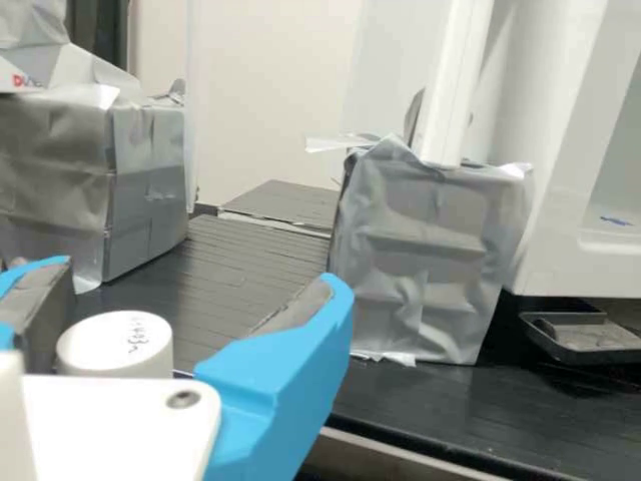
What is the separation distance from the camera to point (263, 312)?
28.2 centimetres

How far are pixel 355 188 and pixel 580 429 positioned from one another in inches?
6.32

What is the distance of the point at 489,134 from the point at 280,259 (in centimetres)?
19.1

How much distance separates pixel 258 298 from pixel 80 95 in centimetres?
16.3

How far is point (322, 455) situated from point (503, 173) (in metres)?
0.162

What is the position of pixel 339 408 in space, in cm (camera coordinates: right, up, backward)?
(0.7, -7.8, -20.4)

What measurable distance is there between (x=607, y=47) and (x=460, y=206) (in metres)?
0.108

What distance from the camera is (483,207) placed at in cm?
22.6

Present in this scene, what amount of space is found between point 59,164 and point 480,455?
0.911 feet

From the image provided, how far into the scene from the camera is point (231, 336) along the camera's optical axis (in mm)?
250

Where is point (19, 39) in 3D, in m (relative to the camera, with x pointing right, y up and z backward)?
(-0.178, 0.118, -0.257)

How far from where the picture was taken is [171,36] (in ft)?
3.380

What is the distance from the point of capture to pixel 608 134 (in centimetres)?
23.9

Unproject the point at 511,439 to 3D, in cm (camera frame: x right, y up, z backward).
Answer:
(8.5, -9.0, -20.0)

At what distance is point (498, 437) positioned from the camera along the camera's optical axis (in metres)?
0.200

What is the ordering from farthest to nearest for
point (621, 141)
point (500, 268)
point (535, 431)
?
point (621, 141) > point (500, 268) > point (535, 431)

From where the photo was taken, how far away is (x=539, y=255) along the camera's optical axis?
0.833ft

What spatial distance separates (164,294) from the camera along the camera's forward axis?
287mm

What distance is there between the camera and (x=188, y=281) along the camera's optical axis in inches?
12.27

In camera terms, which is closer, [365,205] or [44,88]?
[365,205]

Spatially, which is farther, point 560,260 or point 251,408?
point 560,260

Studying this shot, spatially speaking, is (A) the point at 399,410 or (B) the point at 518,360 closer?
(A) the point at 399,410

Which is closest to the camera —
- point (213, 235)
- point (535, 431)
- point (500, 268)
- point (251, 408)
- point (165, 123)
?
point (251, 408)
